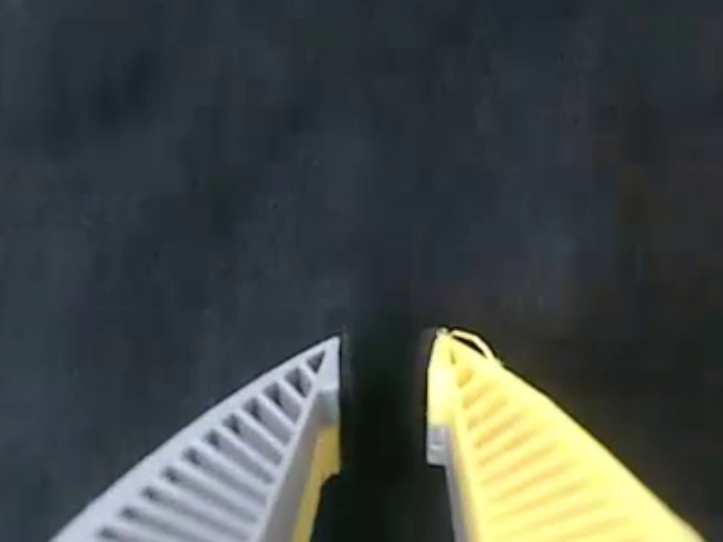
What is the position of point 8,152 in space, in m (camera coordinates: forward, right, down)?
(0.139, -0.058, -0.020)

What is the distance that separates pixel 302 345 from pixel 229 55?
0.163 ft

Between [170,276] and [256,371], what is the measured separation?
0.021 metres

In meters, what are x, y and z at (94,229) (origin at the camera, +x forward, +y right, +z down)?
(0.138, -0.044, -0.007)

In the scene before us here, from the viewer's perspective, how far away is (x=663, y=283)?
0.132 m

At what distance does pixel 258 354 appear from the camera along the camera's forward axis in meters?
0.136

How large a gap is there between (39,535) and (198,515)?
60mm

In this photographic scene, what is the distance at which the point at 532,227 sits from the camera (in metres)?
0.134

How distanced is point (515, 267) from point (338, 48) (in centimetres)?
4.7

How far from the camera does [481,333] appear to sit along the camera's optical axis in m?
0.134

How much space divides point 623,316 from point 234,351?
0.206 ft

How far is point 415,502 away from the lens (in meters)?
0.133

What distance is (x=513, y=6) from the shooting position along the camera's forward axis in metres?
0.136

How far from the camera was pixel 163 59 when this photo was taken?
139 millimetres

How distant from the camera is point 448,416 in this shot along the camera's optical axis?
0.111 meters

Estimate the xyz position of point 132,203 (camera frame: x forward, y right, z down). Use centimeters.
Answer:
(13.8, -3.8, -1.1)

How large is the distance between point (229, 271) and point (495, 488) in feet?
0.199

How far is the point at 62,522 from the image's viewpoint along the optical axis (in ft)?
0.447
